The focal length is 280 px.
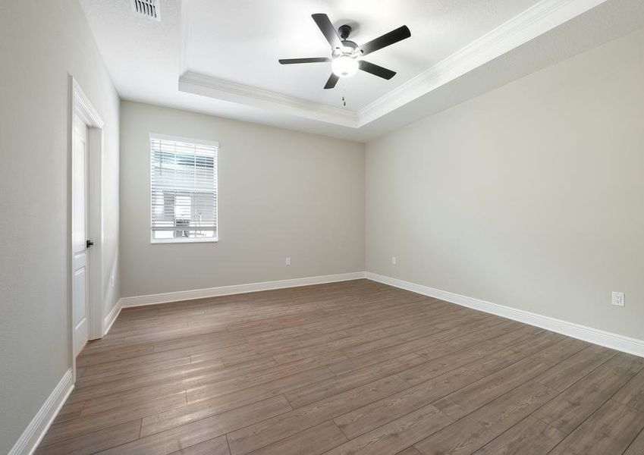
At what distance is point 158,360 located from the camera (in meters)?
2.27

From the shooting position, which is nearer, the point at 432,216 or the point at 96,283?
the point at 96,283

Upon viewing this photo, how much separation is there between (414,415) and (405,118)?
13.0ft

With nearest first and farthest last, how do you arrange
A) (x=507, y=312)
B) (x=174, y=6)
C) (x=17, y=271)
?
(x=17, y=271) < (x=174, y=6) < (x=507, y=312)

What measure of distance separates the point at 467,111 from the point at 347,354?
3.44 metres

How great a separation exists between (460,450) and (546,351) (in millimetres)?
1679

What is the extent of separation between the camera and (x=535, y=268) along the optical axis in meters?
3.07

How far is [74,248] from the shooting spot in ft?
7.41

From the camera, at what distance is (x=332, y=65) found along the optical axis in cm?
266

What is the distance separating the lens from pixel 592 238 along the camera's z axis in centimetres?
265

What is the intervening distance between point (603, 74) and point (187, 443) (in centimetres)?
429

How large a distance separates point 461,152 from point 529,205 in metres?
1.14

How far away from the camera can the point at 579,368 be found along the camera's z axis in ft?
7.07

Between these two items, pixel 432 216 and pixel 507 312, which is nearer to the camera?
pixel 507 312

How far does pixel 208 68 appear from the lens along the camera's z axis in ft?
10.9

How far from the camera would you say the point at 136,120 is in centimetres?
370

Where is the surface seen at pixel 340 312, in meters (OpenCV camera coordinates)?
(0.23, 1.07, 3.46)

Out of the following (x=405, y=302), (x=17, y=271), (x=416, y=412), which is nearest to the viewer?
(x=17, y=271)

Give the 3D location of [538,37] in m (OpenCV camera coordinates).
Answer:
(1.92, -1.68, 2.45)

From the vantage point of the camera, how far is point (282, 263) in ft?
15.6

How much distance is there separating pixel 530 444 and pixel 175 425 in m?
1.88

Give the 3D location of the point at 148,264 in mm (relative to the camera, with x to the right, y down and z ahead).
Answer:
(-2383, 505, 3789)

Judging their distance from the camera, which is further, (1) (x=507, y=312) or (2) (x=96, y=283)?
(1) (x=507, y=312)
